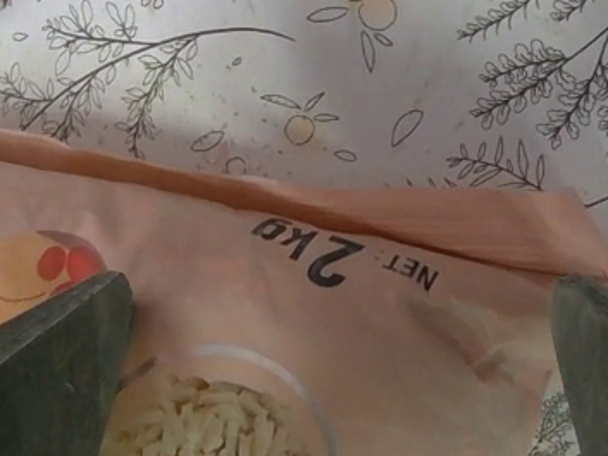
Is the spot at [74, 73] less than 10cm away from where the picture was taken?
no
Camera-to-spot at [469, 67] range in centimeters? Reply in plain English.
17.6cm, roughly.
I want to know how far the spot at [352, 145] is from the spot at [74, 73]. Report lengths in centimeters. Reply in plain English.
~9.1cm
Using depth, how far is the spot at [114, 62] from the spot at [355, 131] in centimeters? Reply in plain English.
Close to 7.7cm.
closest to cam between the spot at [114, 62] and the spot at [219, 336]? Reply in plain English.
Should be the spot at [219, 336].
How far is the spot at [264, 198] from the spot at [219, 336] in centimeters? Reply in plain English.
Approximately 3.8cm.
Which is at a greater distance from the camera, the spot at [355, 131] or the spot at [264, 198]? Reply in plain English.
The spot at [355, 131].
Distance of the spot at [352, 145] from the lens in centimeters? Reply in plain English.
19.3cm or so.
